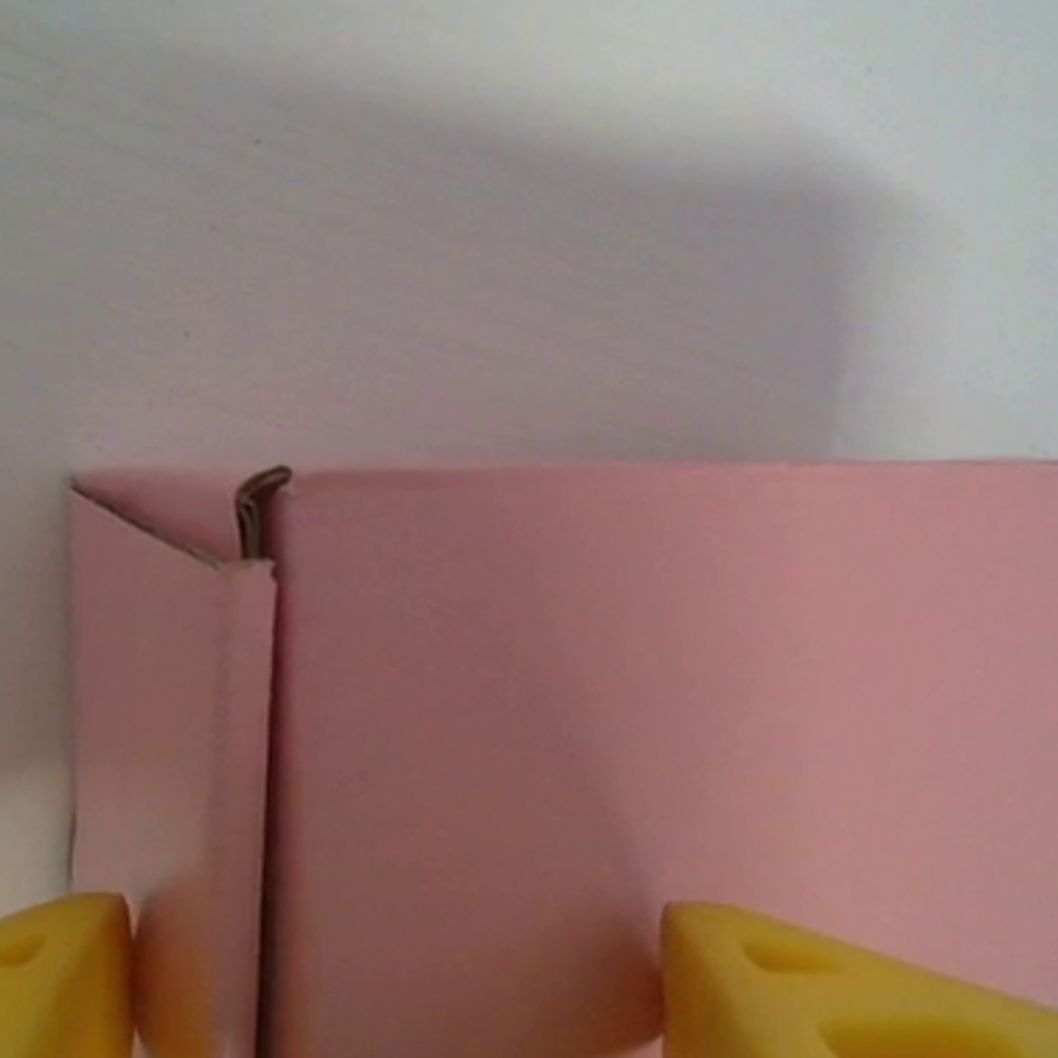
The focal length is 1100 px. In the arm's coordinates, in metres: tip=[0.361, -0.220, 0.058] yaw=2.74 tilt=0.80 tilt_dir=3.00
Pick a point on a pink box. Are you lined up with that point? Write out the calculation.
Pink box: at (902, 711)
Spot straight below the gripper: (414, 952)
Error right in the picture: about 0.052 m
Error up in the picture: about 0.011 m
Picture right, in the arm's axes = (cos(yaw), sin(yaw)) = (cos(2.74), sin(2.74)) = (-0.920, 0.391)
Picture up, in the arm's axes = (-sin(yaw), cos(yaw)) = (-0.391, -0.920)
Move = error right * picture right + error up * picture up = 0.052 * (-0.920, 0.391) + 0.011 * (-0.391, -0.920) = (-0.052, 0.010) m
Goal = tip + move = (0.361, -0.220) + (-0.052, 0.010) = (0.309, -0.210) m
Length of the move = sqrt((-0.052)^2 + 0.010^2) = 0.053 m
Lined up (within 0.02 m)? 0.053 >= 0.02, so no
